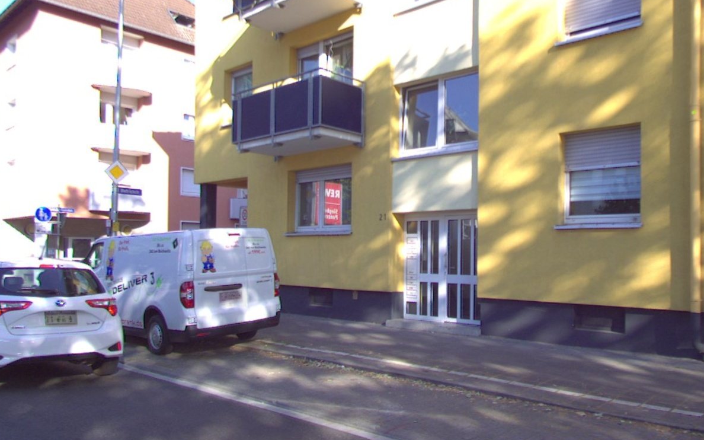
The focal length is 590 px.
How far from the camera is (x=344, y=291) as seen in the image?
490 inches

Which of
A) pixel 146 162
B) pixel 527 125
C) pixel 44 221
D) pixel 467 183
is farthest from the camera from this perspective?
pixel 146 162

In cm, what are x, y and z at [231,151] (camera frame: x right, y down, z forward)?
(-307, -170, 1544)

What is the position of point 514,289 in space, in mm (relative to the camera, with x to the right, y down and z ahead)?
(2636, 1098, 9435)

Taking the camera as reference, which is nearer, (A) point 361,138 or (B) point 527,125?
(B) point 527,125

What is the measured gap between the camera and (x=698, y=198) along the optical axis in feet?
24.4

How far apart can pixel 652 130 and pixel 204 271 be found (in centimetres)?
668

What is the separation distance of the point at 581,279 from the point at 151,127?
2516 centimetres

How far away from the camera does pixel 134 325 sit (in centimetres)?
711

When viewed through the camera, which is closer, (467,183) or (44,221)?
(467,183)

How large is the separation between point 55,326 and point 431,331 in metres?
6.15

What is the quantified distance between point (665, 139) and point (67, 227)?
28.0m

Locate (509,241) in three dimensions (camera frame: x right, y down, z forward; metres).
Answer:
(2.61, 0.33, 9.59)

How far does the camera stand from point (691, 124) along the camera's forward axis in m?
7.68

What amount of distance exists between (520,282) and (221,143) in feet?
30.5

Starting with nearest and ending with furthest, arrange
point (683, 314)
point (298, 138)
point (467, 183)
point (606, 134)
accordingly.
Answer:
point (683, 314)
point (606, 134)
point (467, 183)
point (298, 138)

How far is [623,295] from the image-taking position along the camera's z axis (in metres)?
8.19

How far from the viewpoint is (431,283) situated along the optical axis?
442 inches

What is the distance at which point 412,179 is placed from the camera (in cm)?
1122

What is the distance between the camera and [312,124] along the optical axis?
1130 centimetres

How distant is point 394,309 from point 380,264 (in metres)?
0.92

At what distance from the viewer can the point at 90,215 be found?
27.4 metres

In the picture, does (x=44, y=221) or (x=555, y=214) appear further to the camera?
(x=44, y=221)
